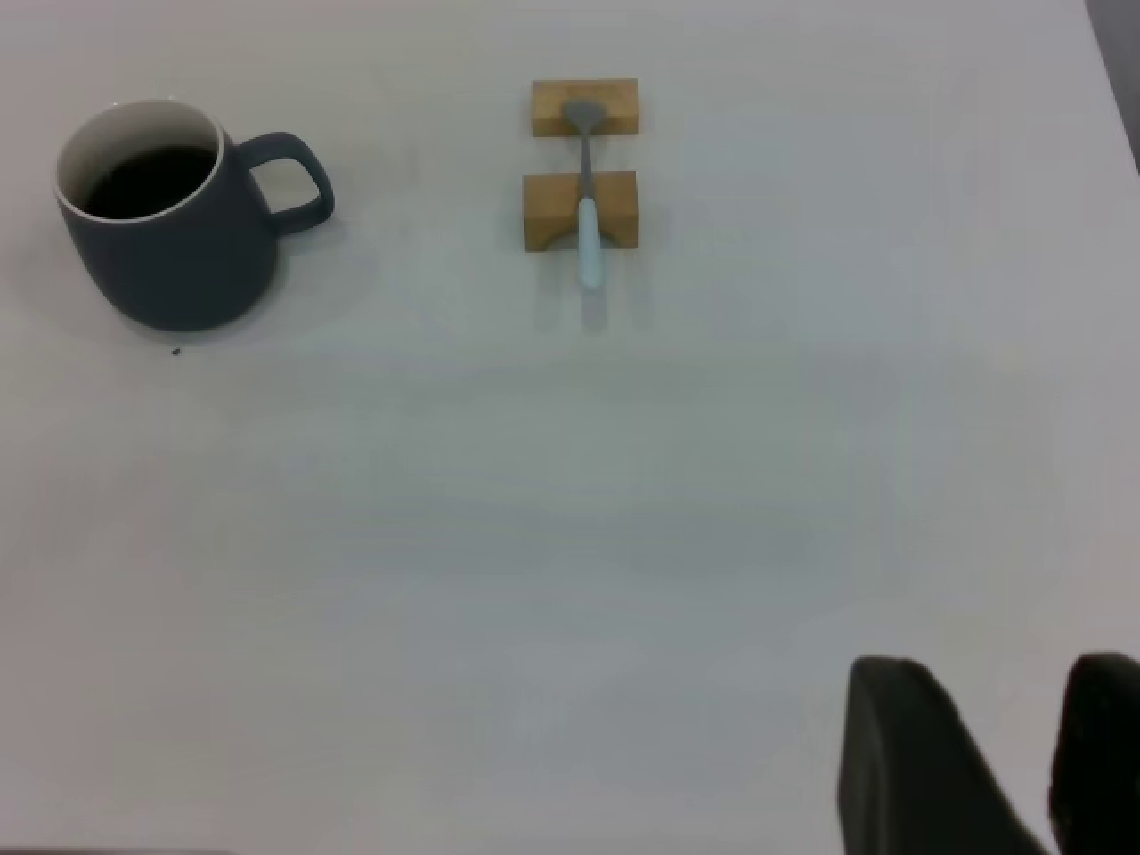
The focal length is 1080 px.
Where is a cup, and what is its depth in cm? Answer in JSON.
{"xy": [170, 221], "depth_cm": 49.8}
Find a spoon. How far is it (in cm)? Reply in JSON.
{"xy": [588, 232], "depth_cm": 55.1}
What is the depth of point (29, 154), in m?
0.627
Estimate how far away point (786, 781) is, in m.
0.452
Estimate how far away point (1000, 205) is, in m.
0.601
